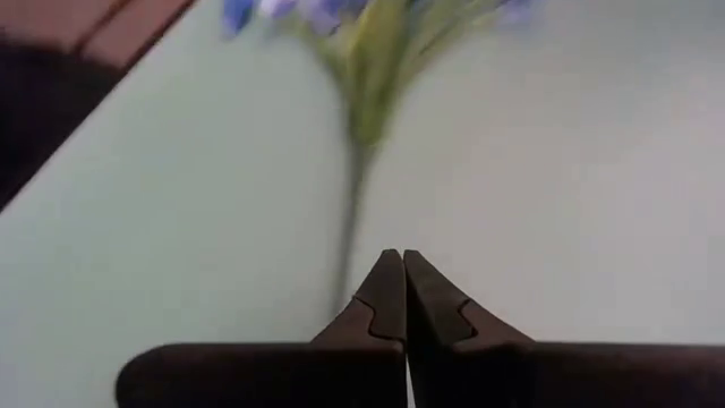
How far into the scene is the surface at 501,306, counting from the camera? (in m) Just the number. 0.158
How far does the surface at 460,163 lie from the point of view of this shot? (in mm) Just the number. 192
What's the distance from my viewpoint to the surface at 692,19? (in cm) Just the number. 21.8
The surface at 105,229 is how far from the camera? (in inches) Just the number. 7.7
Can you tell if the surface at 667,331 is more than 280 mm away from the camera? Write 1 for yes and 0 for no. 0
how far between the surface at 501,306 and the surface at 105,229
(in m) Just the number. 0.204
